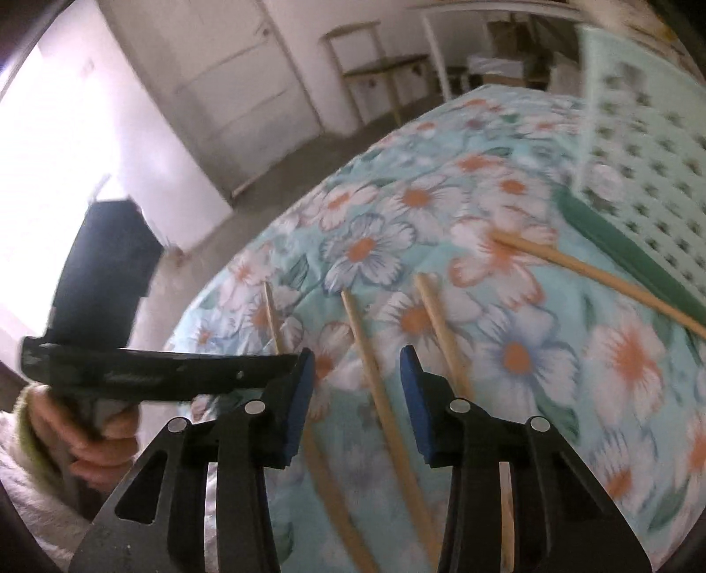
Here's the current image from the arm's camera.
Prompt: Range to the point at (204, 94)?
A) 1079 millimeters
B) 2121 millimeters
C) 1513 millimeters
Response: A

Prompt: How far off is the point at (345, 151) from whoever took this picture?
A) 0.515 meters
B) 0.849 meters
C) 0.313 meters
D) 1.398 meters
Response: D

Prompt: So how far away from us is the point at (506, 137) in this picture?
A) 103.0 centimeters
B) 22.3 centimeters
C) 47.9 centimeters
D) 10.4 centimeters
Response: B

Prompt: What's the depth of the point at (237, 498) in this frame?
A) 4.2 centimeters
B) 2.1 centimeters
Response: A

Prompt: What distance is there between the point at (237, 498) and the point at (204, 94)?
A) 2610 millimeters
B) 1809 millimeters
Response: B

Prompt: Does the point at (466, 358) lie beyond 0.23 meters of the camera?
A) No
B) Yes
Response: A

